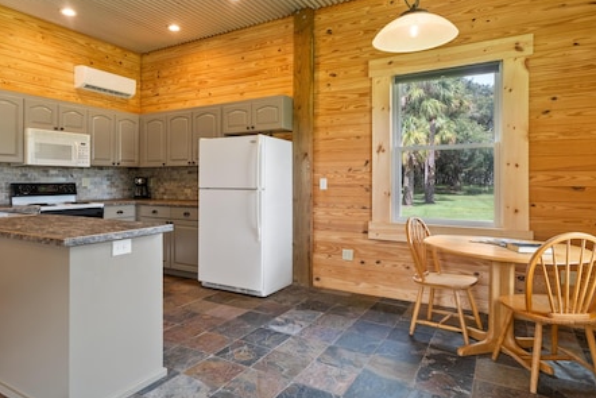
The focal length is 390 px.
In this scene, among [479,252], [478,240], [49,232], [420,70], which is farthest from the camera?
[420,70]

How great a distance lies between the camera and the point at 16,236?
5.96 feet

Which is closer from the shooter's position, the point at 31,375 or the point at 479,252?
the point at 31,375

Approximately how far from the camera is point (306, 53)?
13.7 ft

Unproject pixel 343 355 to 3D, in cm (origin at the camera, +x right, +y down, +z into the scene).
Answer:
(28, 101, 270)

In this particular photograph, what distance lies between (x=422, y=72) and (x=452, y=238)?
5.20 ft

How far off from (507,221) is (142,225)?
290 centimetres

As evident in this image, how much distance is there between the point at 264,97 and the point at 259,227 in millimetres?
1448

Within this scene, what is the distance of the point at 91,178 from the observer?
487cm

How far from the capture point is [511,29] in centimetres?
340

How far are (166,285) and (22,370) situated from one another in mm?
2274

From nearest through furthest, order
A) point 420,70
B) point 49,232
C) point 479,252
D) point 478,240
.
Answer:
1. point 49,232
2. point 479,252
3. point 478,240
4. point 420,70

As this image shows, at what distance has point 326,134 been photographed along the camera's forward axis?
4181mm

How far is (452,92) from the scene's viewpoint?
12.2ft

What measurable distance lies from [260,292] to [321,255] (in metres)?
0.81

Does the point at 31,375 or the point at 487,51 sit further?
the point at 487,51

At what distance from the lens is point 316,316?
11.2ft

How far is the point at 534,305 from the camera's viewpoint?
249 centimetres

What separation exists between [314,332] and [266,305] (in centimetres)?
72

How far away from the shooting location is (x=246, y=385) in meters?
2.26

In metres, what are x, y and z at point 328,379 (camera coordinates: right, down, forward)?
(0.16, 1.03, 2.38)

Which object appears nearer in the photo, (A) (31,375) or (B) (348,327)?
(A) (31,375)

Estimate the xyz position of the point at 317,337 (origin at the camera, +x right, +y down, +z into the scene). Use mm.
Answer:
(123, 996, 2964)
